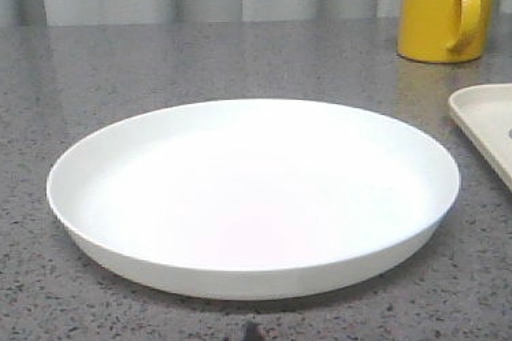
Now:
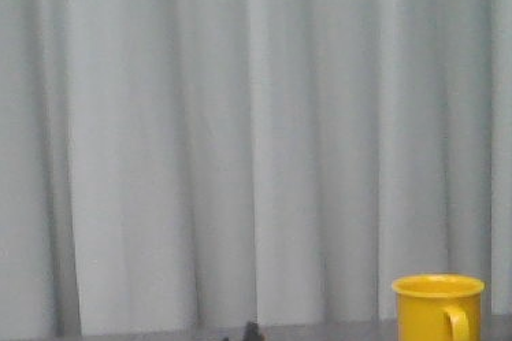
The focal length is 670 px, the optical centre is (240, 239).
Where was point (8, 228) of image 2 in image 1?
out of view
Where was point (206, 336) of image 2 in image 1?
[185, 29]
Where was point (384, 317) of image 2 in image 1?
[382, 13]
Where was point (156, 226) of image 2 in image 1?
out of view
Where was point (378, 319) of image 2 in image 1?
[376, 16]
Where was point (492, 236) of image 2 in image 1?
out of view
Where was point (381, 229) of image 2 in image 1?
out of view
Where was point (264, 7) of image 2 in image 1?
out of view
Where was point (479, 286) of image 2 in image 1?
out of view
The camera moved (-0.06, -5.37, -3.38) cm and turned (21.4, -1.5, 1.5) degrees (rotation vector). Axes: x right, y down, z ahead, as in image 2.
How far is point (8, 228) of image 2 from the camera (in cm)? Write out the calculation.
Same point in image 1: out of view, so can't triangulate
Estimated depth ≈ 74.2 cm
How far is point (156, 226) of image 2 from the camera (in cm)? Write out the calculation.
Same point in image 1: out of view, so can't triangulate
Estimated depth ≈ 74.2 cm
